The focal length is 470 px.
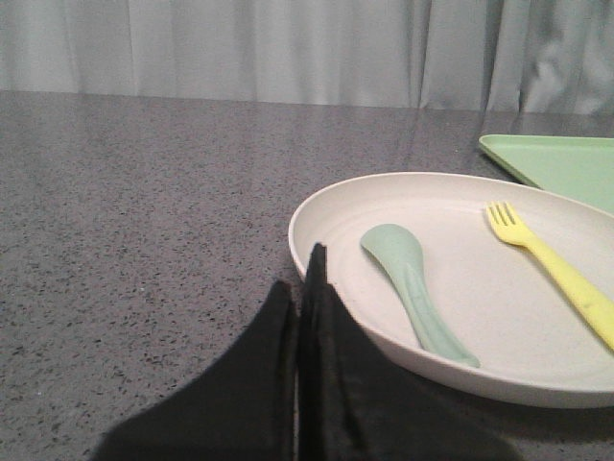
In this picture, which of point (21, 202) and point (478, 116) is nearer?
point (21, 202)

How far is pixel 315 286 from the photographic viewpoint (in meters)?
0.116

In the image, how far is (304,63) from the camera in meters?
0.713

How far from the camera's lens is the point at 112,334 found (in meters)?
0.228

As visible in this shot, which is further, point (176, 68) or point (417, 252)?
point (176, 68)

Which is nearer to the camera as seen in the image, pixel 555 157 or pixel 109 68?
pixel 555 157

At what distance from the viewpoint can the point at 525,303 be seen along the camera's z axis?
0.871 ft

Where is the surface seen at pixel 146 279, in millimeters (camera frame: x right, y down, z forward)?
(-93, 41, 272)

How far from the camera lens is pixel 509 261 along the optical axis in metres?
0.310

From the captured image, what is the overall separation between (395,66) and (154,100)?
1.200 feet

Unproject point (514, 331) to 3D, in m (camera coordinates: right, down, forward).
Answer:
(0.106, 0.063, 0.242)

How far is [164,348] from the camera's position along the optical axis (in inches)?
8.71

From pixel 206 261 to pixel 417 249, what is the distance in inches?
5.14

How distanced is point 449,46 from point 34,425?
697 mm

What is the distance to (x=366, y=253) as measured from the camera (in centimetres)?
30.5

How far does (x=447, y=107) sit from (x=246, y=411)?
0.748 meters

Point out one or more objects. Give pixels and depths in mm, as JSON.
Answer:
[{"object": "small grey-green spoon", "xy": [417, 289], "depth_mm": 257}]

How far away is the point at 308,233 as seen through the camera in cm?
29.3
